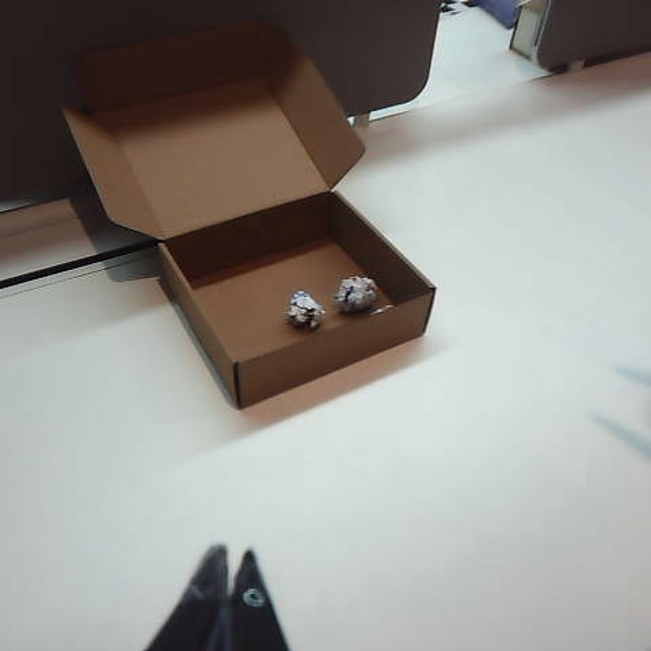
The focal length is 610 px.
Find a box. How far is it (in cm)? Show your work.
Location: (217, 141)
Opposite edges: (162, 242), (359, 142)
Apparent span = √((359 - 162)² + (242 - 142)²) = 221 px
True span ≈ 24.0 cm
Distance from the camera = focal length × true span / apparent span = 610 × 24.0 / 221 = 66.2 cm
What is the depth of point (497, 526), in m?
0.47
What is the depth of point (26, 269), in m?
0.68
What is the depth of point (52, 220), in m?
0.74
